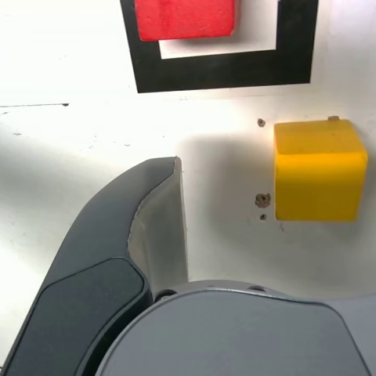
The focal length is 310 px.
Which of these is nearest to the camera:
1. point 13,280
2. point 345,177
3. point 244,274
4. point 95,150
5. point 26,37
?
point 345,177

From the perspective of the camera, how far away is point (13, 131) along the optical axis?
221mm

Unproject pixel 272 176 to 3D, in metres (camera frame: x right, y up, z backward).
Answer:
(0.054, 0.007, -0.199)

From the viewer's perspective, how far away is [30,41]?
0.181 m

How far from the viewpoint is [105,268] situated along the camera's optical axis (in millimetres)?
72

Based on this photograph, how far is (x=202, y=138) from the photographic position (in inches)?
7.64

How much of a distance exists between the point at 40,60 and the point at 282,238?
203 mm

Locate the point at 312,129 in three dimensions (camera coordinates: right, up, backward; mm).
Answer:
(66, 31, -164)

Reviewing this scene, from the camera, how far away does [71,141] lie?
216mm

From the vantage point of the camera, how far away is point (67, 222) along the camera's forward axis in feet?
0.869

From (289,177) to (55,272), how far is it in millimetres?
115

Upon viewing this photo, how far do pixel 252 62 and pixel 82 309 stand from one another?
0.483ft

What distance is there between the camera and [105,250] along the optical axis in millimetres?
77

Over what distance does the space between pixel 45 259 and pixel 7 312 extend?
15.4 cm

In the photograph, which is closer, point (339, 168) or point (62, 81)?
point (339, 168)

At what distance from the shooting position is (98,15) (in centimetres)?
16.5

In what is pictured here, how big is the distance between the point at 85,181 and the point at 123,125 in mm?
63

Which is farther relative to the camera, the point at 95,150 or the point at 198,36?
the point at 95,150

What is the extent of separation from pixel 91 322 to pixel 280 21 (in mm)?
155

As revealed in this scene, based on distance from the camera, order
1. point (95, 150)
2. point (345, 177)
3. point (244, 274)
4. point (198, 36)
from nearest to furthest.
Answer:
point (198, 36)
point (345, 177)
point (95, 150)
point (244, 274)

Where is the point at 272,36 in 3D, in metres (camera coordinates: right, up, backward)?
(0.043, 0.076, -0.155)

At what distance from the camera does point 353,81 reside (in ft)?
0.522

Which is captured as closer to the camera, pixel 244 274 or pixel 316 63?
pixel 316 63
